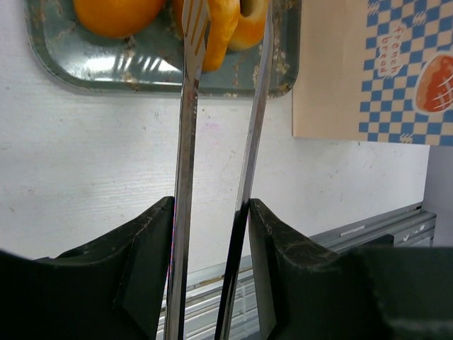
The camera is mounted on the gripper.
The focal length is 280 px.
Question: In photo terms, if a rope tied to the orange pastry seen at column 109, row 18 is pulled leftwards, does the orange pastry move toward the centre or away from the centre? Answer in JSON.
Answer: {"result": "away from the centre"}

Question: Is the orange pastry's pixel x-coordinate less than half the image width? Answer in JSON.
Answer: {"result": "yes"}

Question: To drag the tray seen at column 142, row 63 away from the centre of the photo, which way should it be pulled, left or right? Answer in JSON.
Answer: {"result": "left"}

